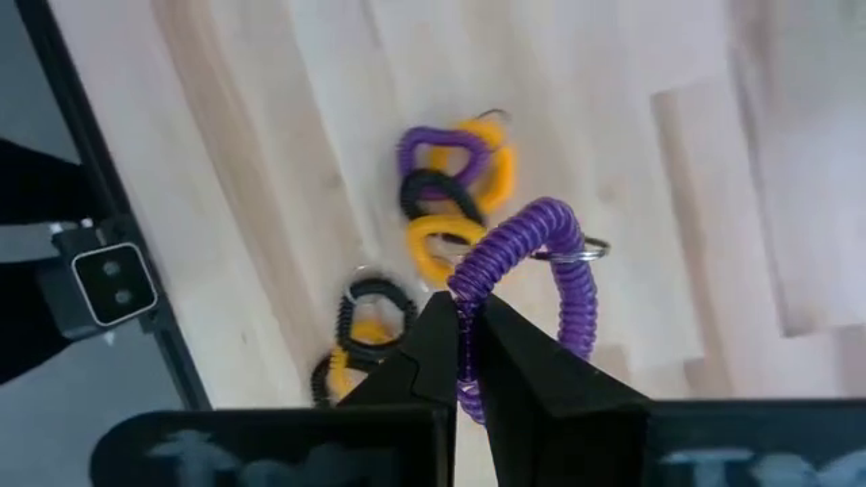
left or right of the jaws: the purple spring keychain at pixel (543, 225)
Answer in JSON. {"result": "right"}
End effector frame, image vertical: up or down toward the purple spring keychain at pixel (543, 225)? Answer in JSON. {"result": "up"}
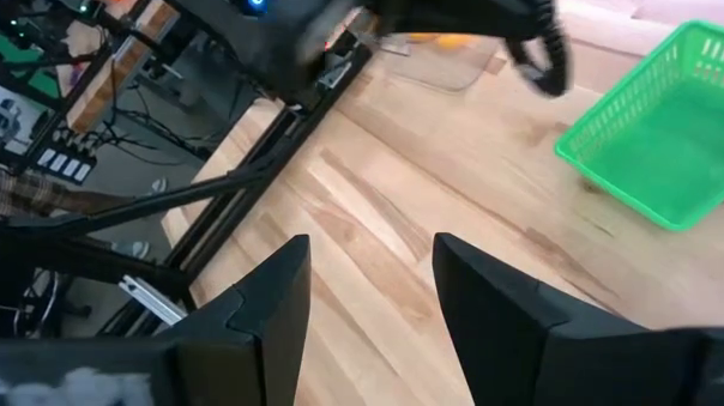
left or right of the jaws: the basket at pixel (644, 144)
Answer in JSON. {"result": "right"}
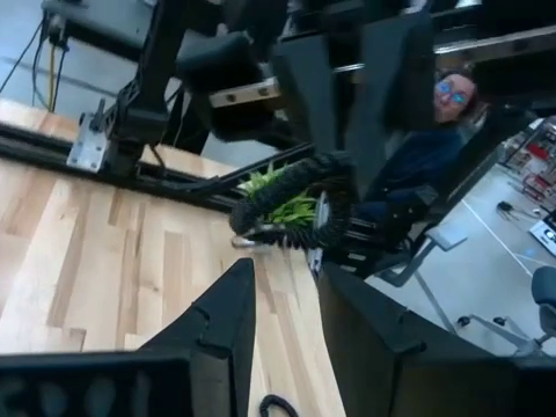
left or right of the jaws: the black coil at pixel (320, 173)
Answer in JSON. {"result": "right"}
